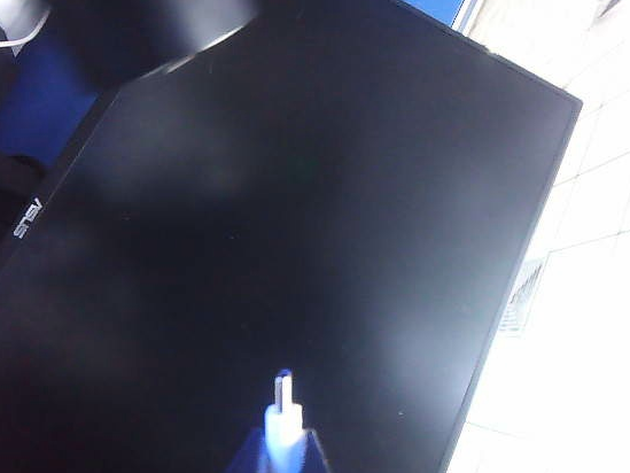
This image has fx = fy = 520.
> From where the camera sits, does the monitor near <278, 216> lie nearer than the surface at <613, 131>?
yes
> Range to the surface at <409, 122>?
Roughly 42.4 cm.
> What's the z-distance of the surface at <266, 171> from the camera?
41.1 cm, roughly.
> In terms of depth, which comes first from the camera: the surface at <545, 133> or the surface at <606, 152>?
That's the surface at <545, 133>.
